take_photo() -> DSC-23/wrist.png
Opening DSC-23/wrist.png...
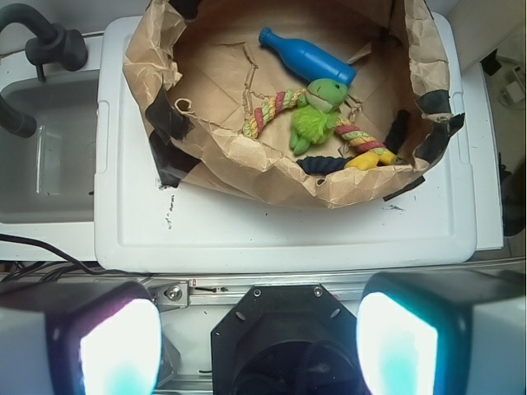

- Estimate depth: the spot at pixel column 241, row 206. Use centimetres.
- About 28.4 cm
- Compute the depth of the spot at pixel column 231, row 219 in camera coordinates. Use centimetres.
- About 28.3 cm
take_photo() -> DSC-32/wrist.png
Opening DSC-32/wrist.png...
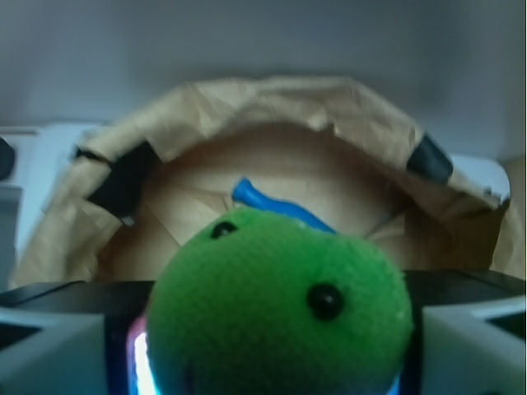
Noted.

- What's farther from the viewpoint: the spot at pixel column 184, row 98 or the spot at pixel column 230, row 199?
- The spot at pixel column 230, row 199
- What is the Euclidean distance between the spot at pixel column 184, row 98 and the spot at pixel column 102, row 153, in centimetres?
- About 5.0 cm
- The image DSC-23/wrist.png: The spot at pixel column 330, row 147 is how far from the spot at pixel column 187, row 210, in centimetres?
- About 16.0 cm
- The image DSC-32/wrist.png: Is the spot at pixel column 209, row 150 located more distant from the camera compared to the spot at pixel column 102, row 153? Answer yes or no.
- Yes
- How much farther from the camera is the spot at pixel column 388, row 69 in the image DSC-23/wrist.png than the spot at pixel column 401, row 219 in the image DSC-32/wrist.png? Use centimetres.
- 6.3 cm
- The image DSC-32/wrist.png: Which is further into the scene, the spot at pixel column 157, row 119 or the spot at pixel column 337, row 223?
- The spot at pixel column 337, row 223
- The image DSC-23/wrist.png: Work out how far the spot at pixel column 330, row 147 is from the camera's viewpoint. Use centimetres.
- About 27.0 cm
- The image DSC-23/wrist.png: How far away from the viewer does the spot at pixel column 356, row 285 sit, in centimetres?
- About 27.8 cm
